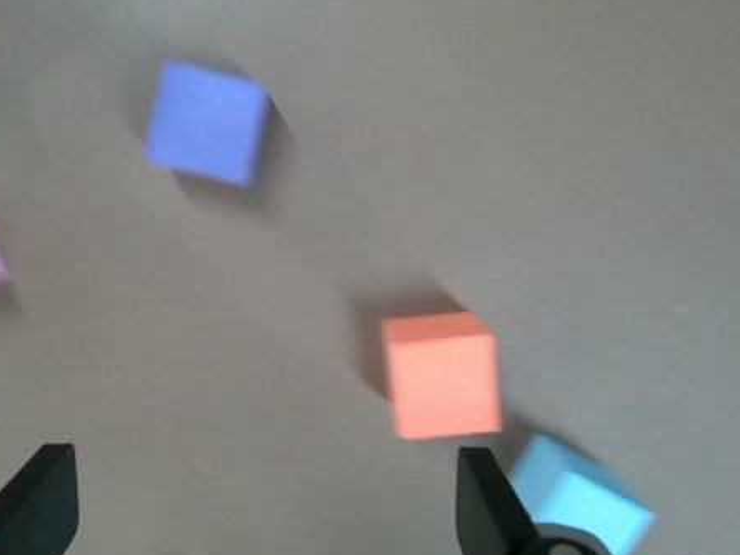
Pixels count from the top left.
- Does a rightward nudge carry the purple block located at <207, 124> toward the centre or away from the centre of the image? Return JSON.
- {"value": "toward the centre"}
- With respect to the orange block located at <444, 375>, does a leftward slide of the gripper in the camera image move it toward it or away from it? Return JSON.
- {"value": "away from it"}
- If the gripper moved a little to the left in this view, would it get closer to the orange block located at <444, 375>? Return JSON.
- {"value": "no"}
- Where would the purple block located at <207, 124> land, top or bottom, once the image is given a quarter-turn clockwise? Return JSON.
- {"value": "top"}
